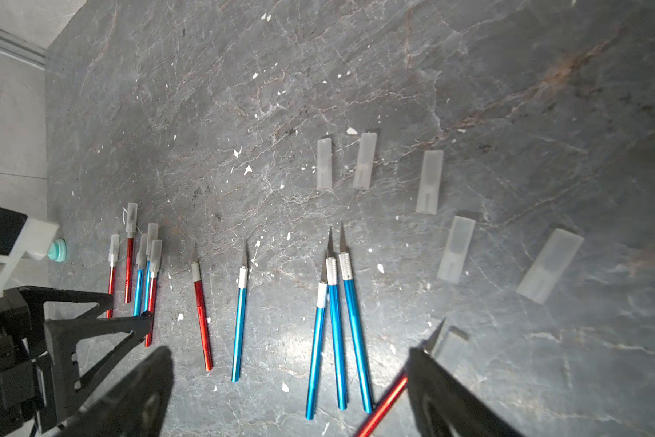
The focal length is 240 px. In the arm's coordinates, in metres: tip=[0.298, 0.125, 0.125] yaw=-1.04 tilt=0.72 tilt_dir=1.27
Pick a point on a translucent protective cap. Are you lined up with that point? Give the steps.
Translucent protective cap: pixel (556, 255)
Spot straight below the gripper: (368, 293)
Gap right in the image ≈ 0.107 m
Gap up in the image ≈ 0.034 m
Image right, in the arm's axes = (cos(yaw), sin(yaw)) = (cos(-1.04), sin(-1.04)) = (0.506, -0.862)
Image up, in the arm's axes = (-sin(yaw), cos(yaw)) = (0.862, 0.506)
Move = gap right × image right + gap up × image up = 0.107 × (0.506, -0.862) + 0.034 × (0.862, 0.506) = (0.083, -0.075) m
Goal = tip + move = (0.298, 0.125) + (0.083, -0.075) = (0.381, 0.050) m
Distance to move = √(0.083² + (-0.075)²) = 0.112 m
Lined up (within 0.02 m)? 0.112 ≥ 0.02, so no
